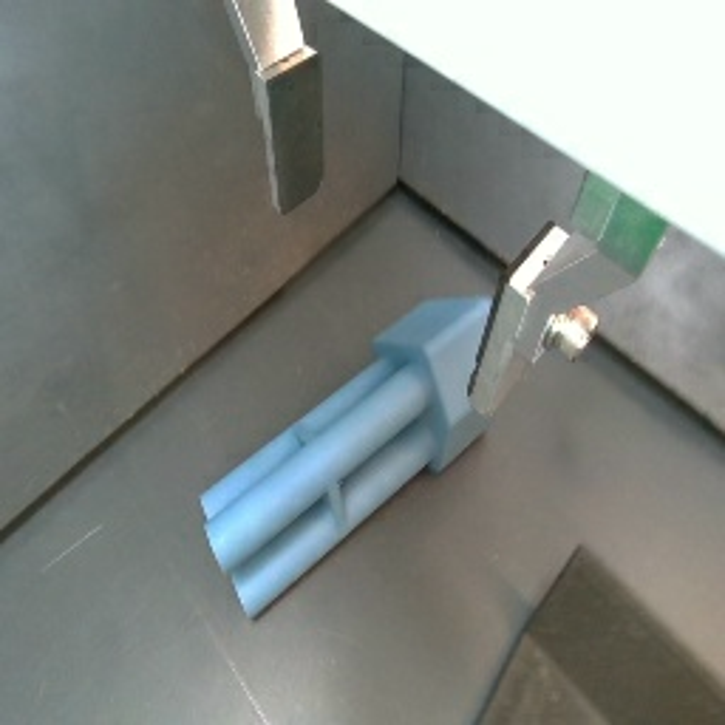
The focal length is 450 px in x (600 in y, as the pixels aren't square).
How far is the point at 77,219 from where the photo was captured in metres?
0.231

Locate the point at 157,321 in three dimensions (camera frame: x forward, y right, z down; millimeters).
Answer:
(255, -113, -19)

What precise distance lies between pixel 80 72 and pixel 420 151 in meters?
0.222

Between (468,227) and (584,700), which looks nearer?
(584,700)

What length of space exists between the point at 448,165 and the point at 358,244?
0.080m

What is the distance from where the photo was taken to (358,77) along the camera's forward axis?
1.049ft

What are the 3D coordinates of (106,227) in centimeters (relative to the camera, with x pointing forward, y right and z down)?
(23.8, -13.4, -5.6)

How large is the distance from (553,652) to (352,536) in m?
0.101

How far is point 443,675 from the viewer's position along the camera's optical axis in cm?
20.2

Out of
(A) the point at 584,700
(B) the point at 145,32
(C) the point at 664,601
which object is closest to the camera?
(A) the point at 584,700

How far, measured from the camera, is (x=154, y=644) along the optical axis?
0.205m

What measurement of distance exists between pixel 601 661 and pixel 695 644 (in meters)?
0.060

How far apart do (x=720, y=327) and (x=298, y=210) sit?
25.9 cm

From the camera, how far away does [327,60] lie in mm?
304

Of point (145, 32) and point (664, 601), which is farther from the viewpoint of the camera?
point (145, 32)

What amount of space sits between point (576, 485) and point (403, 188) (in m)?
0.209

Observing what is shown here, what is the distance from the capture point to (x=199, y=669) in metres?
0.201

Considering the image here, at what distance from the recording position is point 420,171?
0.338 metres

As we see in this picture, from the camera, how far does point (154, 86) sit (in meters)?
0.248

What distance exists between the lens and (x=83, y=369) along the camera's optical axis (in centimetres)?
23.6

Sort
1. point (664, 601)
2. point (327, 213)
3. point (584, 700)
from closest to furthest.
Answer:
point (584, 700)
point (664, 601)
point (327, 213)

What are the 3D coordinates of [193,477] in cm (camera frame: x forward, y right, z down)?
(24.3, -8.8, 4.6)

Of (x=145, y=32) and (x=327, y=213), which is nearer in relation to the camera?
(x=145, y=32)
